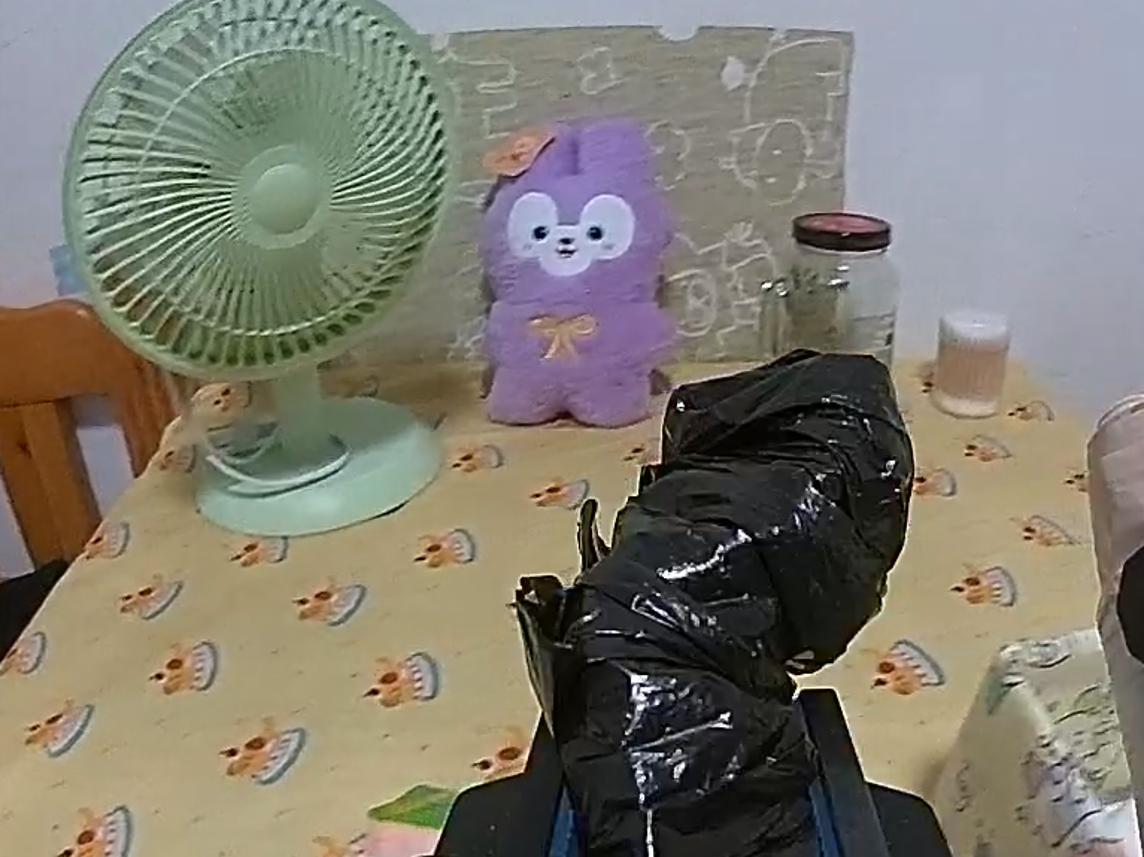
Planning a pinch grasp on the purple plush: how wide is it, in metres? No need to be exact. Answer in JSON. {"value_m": 0.13}
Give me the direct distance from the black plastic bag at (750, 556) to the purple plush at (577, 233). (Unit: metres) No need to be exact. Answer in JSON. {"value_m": 0.56}
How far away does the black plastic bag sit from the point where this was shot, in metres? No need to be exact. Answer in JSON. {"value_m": 0.11}
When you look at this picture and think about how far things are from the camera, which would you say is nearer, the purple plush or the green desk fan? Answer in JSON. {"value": "green desk fan"}
